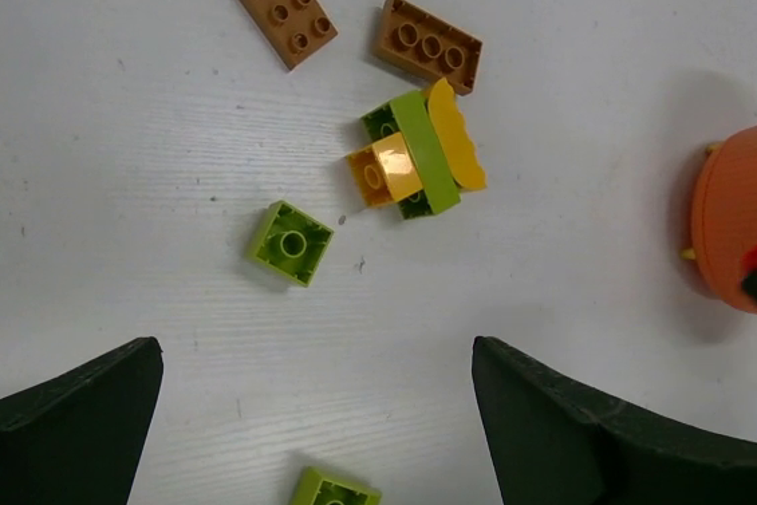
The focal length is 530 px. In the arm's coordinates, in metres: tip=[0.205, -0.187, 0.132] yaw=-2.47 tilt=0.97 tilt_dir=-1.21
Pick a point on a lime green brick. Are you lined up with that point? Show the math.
Lime green brick: at (402, 115)
Going straight down, the gripper lands at: (221, 327)
Error right in the picture ~ 0.084 m
Error up in the picture ~ 0.106 m
Picture right, in the arm's axes = (cos(yaw), sin(yaw)) = (cos(-2.47), sin(-2.47)) = (-0.783, -0.622)
Picture up, in the arm's axes = (-sin(yaw), cos(yaw)) = (0.622, -0.783)
Move = error right * picture right + error up * picture up = 0.084 * (-0.783, -0.622) + 0.106 * (0.622, -0.783) = (0.000, -0.135) m
Target = tip + move = (0.205, -0.187) + (0.000, -0.135) = (0.205, -0.322) m
Length of the move = sqrt(0.000**2 + (-0.135)**2) = 0.135 m
Lined up (within 0.02 m)? 0.135 >= 0.02, so no
